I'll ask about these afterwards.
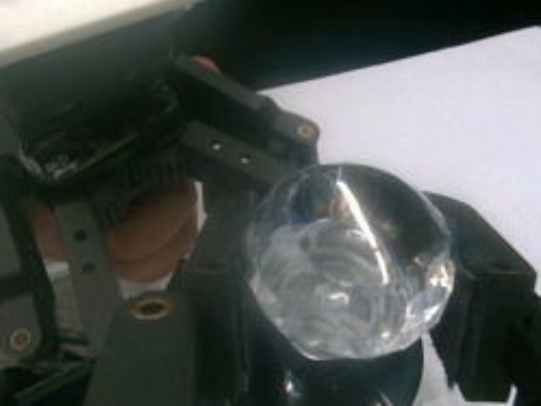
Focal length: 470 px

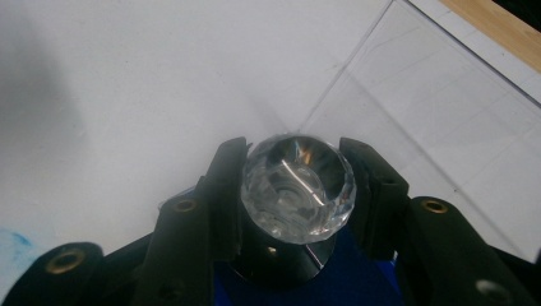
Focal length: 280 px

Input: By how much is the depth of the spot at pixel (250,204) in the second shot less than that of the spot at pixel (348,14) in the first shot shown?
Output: 987 mm.
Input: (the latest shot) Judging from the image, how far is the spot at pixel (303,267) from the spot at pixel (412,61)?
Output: Roughly 201 mm.
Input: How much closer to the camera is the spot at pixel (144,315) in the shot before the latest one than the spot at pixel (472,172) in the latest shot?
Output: 111 mm.
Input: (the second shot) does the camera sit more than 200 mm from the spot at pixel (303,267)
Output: No.
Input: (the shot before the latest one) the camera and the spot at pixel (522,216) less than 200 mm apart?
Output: No.
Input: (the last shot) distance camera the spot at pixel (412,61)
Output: Roughly 227 mm.
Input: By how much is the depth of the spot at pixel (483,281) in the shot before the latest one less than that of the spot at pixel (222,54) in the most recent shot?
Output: 137 mm.
